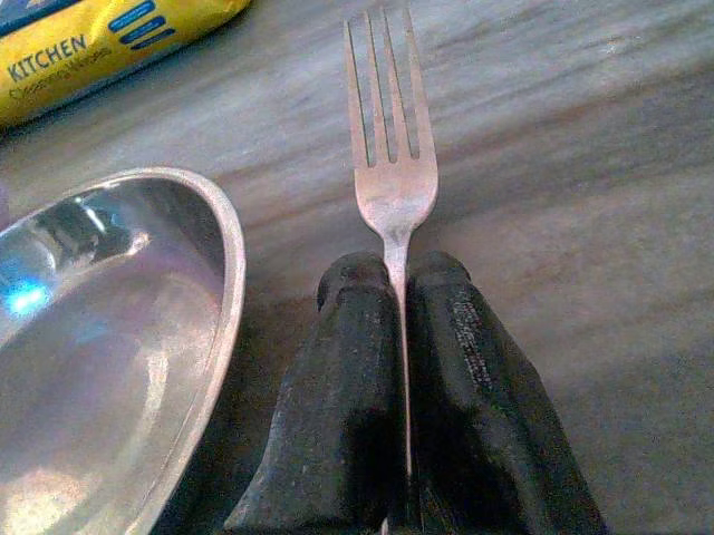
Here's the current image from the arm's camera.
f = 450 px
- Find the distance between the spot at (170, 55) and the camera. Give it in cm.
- Around 32.0 centimetres.
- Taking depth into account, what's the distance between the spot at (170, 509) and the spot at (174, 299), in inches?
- Around 3.2 inches.
